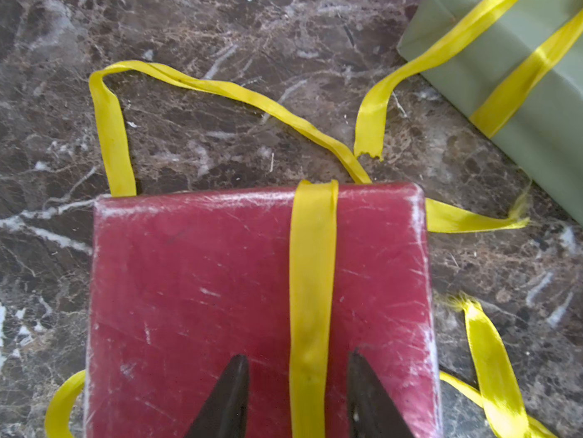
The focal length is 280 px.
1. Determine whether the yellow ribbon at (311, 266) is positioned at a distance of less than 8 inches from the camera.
Yes
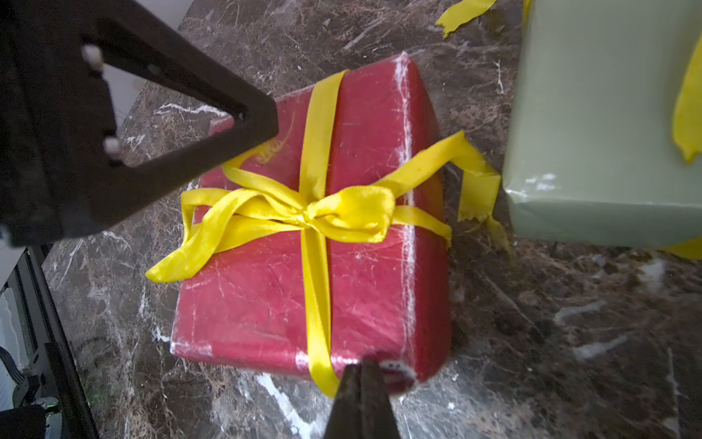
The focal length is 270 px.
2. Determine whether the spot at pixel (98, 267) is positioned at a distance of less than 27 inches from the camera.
Yes
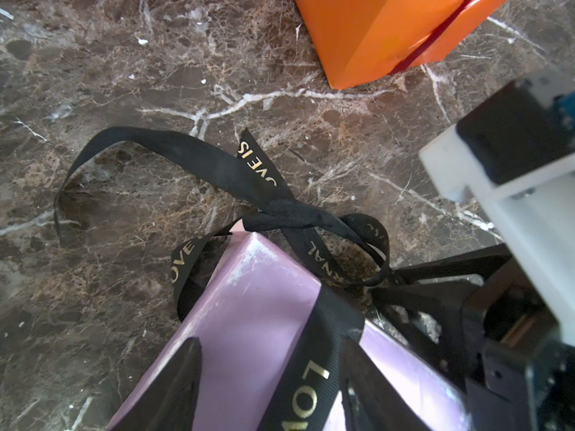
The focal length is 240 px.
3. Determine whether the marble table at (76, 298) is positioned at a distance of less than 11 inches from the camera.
Yes
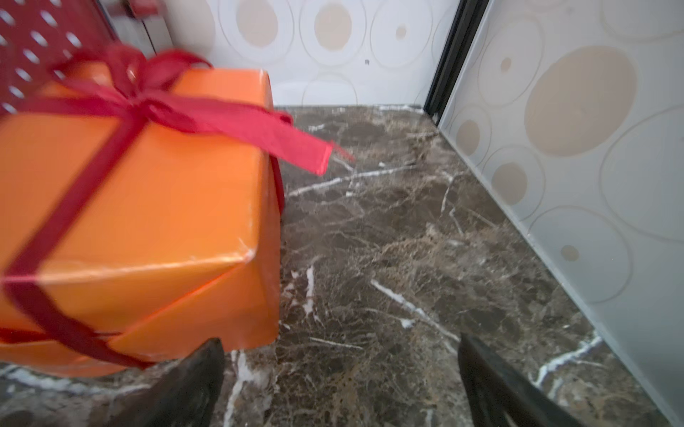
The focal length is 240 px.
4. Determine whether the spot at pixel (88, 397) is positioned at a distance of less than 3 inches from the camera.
No
